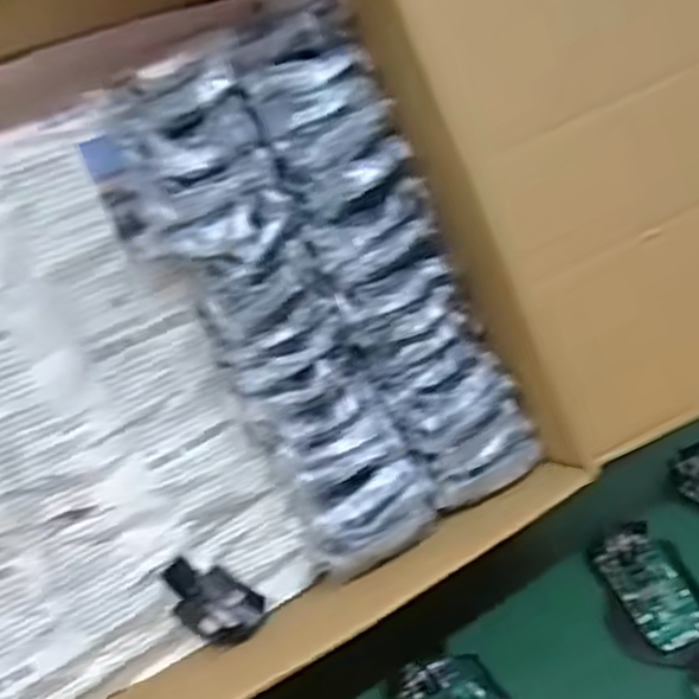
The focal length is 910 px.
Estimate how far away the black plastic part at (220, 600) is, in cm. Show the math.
Endpoints: (164, 569), (253, 633)
True span ≈ 7.0 cm
Span in pixels = sqrt((253 - 164)^2 + (633 - 569)^2) = 110 px
Distance from the camera = focal length * true span / span in pixels = 910 * 7.0 / 110 = 57.9 cm
